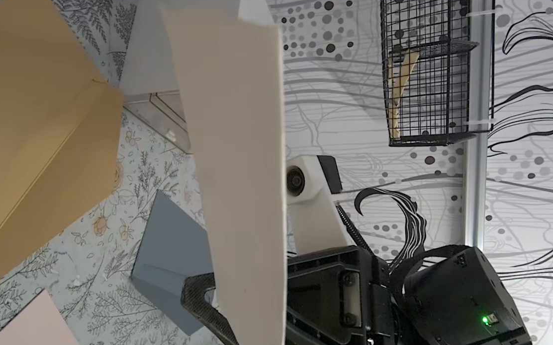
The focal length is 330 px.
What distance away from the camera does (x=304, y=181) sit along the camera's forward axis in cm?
24.9

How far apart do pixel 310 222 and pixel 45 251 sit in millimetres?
246

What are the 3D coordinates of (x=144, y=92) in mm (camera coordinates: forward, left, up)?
(381, 149, 84)

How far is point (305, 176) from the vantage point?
9.76 inches

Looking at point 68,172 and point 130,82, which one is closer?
point 68,172

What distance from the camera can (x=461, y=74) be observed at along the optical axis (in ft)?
1.764

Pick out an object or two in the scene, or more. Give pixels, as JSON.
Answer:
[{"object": "envelope", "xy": [238, 170]}]

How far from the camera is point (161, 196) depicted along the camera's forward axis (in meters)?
0.468

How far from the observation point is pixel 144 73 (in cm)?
39.0

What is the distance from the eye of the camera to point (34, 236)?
277mm

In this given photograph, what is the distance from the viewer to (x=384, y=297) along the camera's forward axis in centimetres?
20.4

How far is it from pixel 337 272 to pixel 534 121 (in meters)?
0.527

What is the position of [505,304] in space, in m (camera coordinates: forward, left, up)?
(0.222, -0.151, -0.082)

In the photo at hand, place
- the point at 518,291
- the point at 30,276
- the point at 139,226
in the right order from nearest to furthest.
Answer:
the point at 30,276, the point at 139,226, the point at 518,291

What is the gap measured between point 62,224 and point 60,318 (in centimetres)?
9.3

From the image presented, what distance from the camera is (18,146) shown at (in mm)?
284

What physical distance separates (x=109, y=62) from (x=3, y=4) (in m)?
0.113

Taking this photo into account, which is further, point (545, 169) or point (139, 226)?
point (545, 169)
